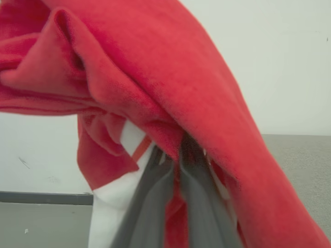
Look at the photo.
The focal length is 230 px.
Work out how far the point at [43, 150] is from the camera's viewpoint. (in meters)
About 0.683 m
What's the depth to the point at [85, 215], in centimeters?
About 73.9 cm
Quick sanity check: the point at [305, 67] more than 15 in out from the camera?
Yes
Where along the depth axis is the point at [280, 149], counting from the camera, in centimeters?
About 46.9 cm
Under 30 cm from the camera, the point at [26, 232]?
No
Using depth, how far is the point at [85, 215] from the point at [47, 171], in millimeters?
About 188 mm
